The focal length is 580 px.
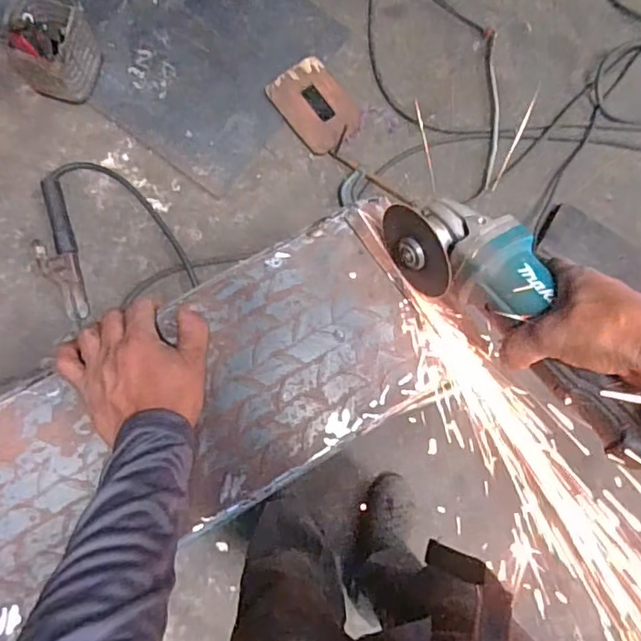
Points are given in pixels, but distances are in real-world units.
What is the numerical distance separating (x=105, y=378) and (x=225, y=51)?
113.4 centimetres

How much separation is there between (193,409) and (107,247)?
0.92 meters

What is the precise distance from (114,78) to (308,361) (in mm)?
1102

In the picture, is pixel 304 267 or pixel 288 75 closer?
pixel 304 267

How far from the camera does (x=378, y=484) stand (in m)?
1.31

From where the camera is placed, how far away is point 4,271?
1.28 m

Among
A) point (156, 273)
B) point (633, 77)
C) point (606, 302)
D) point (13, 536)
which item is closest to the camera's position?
point (606, 302)

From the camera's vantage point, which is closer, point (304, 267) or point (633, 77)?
point (304, 267)

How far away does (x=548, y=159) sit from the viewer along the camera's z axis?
57.02 inches

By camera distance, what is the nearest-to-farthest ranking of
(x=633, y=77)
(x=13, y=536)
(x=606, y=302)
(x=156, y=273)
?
(x=606, y=302), (x=13, y=536), (x=156, y=273), (x=633, y=77)

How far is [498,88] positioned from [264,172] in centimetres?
63.0

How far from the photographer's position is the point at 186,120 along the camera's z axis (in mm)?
1370

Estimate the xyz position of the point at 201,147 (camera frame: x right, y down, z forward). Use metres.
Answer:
(-0.282, -0.409, 1.367)

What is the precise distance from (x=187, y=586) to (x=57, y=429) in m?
0.89

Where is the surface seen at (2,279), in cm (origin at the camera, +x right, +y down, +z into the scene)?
(-70.0, -9.1, 127.7)

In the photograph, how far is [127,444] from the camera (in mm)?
463

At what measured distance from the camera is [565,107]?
1460 mm

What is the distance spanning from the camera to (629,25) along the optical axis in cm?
153.1

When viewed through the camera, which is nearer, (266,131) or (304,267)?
(304,267)

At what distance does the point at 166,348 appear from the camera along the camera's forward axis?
499 mm

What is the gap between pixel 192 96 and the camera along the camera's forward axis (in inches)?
54.10

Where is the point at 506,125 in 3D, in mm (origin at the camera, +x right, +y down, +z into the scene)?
(462, -483, 1436)

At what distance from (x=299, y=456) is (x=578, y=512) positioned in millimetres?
261
